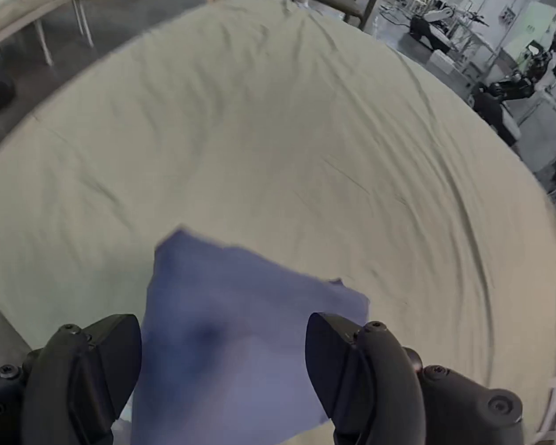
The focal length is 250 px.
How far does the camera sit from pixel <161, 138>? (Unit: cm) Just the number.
30.7
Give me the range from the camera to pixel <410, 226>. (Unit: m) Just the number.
0.379
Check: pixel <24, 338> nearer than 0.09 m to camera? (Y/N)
N
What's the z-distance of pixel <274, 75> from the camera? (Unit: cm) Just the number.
44.0
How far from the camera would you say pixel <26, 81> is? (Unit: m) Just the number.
0.712
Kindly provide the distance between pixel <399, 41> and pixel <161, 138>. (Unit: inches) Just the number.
137.7
